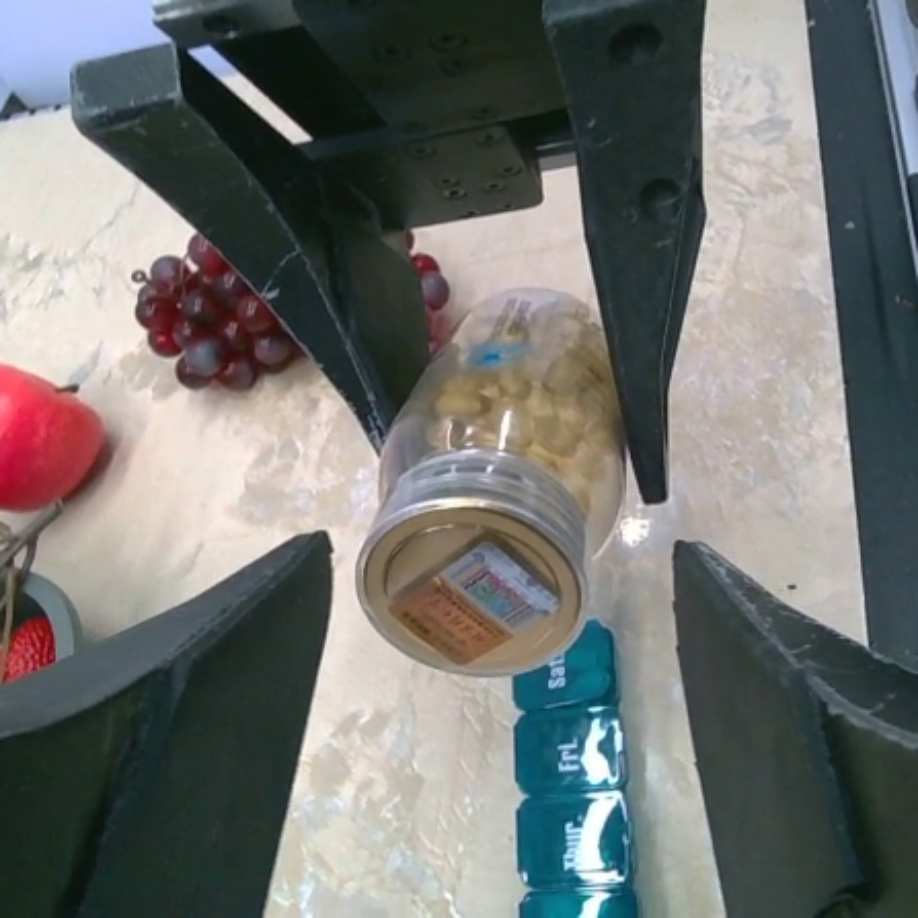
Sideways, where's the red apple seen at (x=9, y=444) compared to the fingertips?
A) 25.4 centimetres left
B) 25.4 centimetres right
A
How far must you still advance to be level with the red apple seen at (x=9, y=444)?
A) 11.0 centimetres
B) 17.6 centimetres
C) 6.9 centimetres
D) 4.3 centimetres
B
